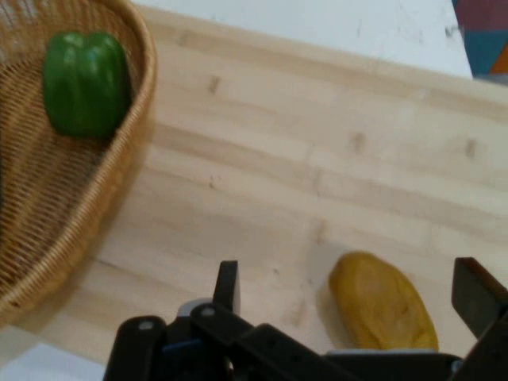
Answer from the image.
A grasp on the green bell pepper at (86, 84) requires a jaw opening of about 7cm.
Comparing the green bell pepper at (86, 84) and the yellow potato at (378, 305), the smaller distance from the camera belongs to the yellow potato.
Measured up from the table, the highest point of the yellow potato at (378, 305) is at 6cm.
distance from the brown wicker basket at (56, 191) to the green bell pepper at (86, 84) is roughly 10cm
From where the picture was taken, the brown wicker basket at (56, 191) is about 43cm away.
